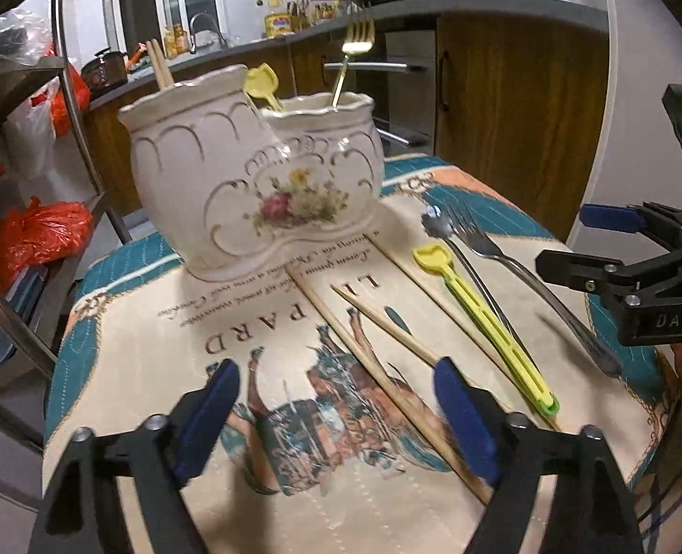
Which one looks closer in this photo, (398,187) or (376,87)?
(398,187)

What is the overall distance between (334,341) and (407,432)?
0.061m

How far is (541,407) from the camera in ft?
0.324

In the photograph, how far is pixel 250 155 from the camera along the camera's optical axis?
0.480 ft

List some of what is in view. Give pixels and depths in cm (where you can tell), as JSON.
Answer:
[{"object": "ceramic holder", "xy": [253, 168], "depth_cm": 15.0}, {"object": "loose chopsticks", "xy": [362, 352], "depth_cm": 14.4}, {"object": "metal shelf rack", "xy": [17, 69]}]

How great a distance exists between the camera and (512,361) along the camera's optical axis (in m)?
0.119

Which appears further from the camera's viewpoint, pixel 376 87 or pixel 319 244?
pixel 376 87

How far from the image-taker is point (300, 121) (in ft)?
0.502

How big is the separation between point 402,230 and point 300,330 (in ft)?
0.373

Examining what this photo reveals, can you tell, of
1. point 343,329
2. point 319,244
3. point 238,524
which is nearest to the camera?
point 238,524

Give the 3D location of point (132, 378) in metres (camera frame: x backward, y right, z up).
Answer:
(-0.134, -0.125, -0.060)

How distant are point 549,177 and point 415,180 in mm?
333

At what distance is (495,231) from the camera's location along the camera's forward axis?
213mm

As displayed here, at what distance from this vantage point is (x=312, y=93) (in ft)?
3.867

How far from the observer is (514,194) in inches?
19.49

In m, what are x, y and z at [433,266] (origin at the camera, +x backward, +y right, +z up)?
(-0.182, 0.060, 0.007)

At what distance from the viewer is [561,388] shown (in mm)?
113

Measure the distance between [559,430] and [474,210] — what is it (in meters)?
0.194
